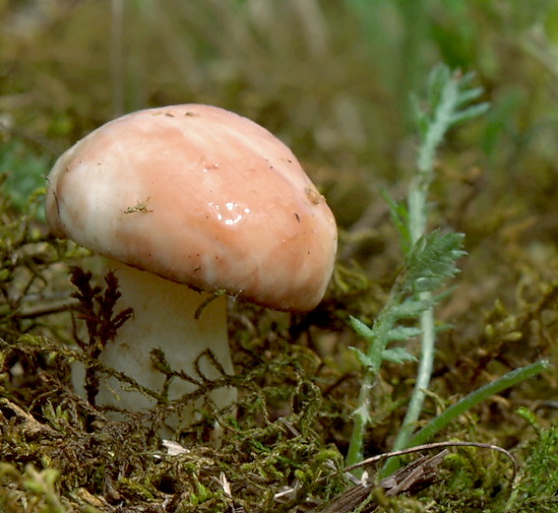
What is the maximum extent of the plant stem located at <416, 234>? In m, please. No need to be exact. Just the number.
0.08
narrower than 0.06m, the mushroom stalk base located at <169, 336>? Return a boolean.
true
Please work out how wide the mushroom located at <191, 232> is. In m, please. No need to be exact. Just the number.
0.05
